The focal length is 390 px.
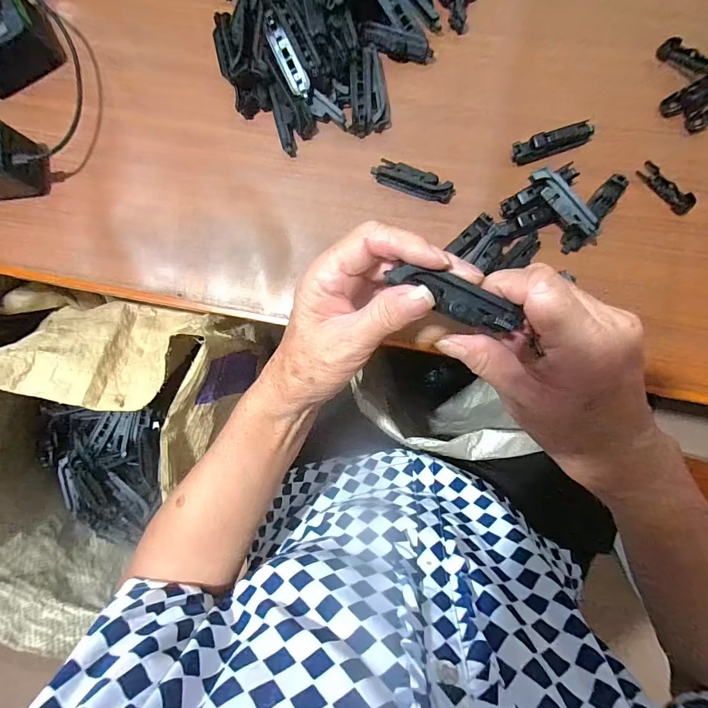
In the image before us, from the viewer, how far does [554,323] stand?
0.179 meters

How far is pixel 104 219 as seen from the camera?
15.02 inches

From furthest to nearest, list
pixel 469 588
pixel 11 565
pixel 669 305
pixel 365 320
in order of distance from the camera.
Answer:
1. pixel 11 565
2. pixel 669 305
3. pixel 469 588
4. pixel 365 320

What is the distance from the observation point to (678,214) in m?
0.357

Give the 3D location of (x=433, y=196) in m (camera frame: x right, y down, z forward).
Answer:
(0.073, -0.146, 0.362)

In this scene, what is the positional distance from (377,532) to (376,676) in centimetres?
11.7

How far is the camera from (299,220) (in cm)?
37.7

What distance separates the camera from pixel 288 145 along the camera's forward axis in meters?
0.370

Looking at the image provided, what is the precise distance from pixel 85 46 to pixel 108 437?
426mm

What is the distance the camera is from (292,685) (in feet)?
0.650

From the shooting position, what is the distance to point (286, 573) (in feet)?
0.898

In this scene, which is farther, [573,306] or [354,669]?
[354,669]

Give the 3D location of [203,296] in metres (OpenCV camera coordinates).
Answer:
(-0.150, -0.057, 0.380)

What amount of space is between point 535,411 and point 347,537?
199 mm

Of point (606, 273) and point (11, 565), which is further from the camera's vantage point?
point (11, 565)

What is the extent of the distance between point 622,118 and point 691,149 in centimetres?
6.6

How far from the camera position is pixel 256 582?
0.276 m

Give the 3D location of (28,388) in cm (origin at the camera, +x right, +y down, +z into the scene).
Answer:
(-31.6, 3.4, 36.8)

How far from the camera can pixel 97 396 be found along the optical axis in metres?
0.389

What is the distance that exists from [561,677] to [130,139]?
0.558 meters

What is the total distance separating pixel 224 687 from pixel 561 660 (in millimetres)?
198

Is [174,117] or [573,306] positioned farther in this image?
[174,117]

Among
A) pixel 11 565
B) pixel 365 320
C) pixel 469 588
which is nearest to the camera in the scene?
pixel 365 320
